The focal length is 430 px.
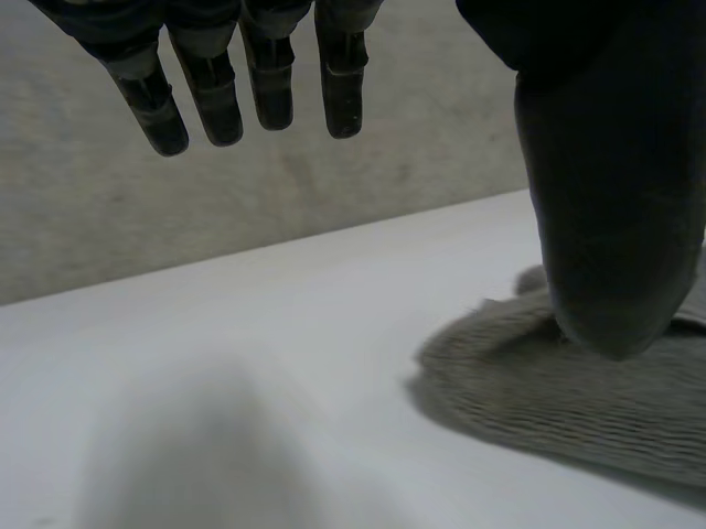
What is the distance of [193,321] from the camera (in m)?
0.412

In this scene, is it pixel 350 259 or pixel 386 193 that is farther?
pixel 386 193

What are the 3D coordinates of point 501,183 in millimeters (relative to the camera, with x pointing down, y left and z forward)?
(-160, -278, 815)

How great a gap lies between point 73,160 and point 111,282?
151 millimetres

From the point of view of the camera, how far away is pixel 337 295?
424mm

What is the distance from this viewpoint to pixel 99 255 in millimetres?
533

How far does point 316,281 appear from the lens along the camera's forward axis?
18.36 inches

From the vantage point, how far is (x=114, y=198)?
0.526 m

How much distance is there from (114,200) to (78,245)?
6.9cm

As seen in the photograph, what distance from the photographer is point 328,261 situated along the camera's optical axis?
527mm

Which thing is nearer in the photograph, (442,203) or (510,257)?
(510,257)

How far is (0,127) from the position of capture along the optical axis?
46.0 cm

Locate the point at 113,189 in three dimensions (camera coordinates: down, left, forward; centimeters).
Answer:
(-9.6, 29.3, 52.2)

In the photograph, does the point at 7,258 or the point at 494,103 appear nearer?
the point at 7,258

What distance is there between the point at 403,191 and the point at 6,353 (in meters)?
0.554

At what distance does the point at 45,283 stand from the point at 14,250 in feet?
0.160

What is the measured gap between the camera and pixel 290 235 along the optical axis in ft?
2.108
